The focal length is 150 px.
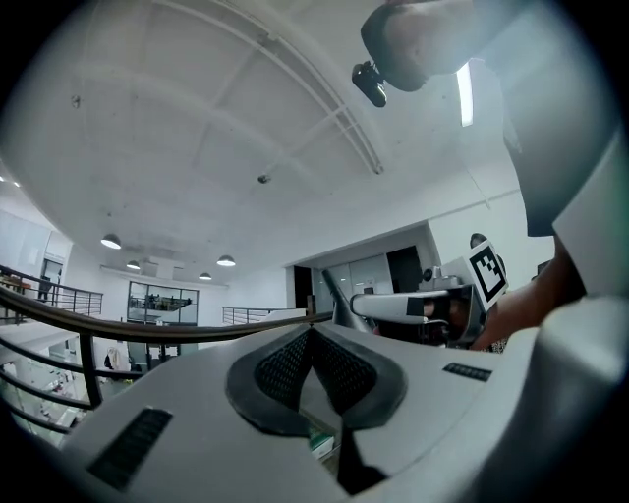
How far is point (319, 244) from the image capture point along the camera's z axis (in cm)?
364.9

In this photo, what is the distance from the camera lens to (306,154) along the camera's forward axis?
2673 mm

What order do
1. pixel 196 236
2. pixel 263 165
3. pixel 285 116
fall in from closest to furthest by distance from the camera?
1. pixel 285 116
2. pixel 263 165
3. pixel 196 236

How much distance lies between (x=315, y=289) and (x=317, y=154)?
4785mm

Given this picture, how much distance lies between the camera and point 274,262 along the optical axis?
15.041 ft

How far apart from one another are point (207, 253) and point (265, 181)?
5.55m

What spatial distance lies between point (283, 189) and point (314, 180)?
2.705ft

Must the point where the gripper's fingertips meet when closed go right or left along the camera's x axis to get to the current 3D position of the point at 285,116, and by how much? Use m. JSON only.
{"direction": "left", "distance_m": 0.471}

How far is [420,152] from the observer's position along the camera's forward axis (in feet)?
7.77

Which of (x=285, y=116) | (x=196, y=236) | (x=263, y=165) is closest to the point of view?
(x=285, y=116)

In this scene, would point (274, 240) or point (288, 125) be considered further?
point (274, 240)

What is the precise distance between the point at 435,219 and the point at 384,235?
1.00m

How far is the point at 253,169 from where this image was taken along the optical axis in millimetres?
2832

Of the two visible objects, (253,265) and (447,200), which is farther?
(253,265)

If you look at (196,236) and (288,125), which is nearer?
(288,125)

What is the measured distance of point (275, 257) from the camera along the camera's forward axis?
4595 mm

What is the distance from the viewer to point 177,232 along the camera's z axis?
4296 mm

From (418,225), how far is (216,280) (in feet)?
27.55

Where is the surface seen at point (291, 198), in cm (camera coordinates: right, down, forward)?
(-61.7, -146.0, 389.7)

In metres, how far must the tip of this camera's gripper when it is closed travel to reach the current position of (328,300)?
5.74

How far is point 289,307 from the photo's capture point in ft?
14.81

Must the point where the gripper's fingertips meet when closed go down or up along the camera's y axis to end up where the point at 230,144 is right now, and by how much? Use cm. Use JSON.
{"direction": "up", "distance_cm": 207.0}

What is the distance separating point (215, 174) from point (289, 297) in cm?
397.7

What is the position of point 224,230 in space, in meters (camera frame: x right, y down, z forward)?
(-3.179, -0.780, 4.794)

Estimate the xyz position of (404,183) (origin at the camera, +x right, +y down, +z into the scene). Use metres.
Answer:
(1.832, -1.404, 2.584)

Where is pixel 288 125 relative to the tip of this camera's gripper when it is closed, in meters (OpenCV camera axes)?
(-0.442, -2.219, 1.945)

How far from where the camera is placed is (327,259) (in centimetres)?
522.5
